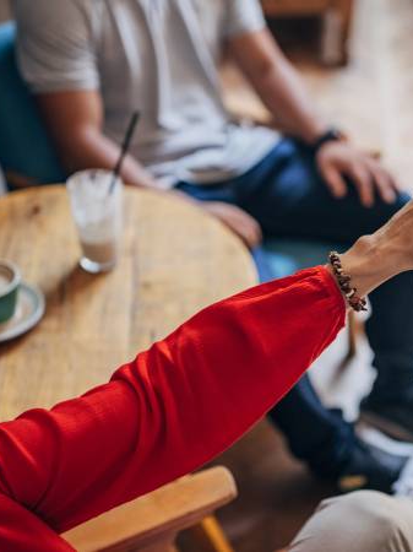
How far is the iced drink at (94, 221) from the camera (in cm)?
131.4
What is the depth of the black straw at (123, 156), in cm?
132.9
